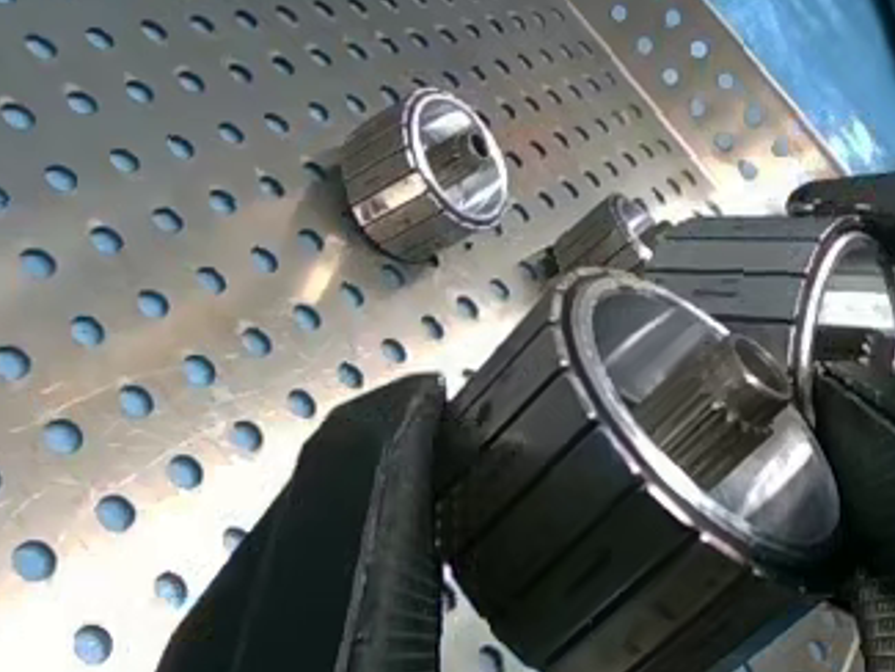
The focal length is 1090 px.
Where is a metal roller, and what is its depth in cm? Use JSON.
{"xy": [637, 499], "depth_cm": 7.9}
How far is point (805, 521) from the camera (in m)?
0.084
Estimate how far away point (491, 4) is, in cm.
36.7
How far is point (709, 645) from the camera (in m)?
0.083
